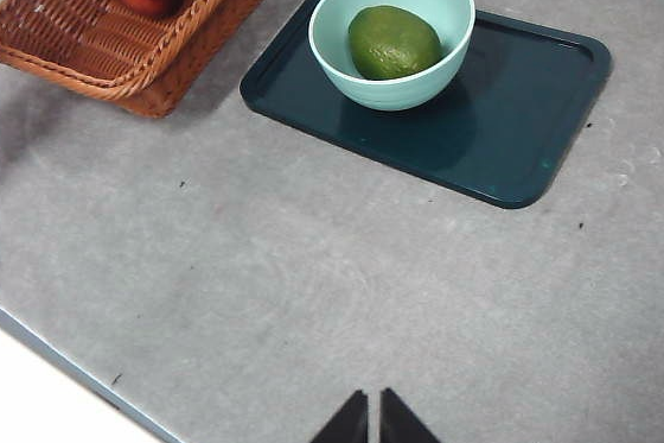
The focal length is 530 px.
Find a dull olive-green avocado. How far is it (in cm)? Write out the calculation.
Position in the image: (393, 42)
Opposite edges: (349, 49), (435, 32)
Size in the image = √((435 − 349)² + (49 − 32)²) = 88 px
Actual size ≈ 6.6 cm
Depth = focal length × actual size / size in the image = 530 × 6.6 / 88 = 39.8 cm
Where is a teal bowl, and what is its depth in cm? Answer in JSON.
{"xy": [445, 68], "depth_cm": 36.8}
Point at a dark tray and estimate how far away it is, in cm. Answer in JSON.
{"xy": [515, 127], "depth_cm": 39.9}
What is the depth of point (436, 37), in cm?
39.9
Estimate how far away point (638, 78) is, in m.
0.405
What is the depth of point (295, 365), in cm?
34.7
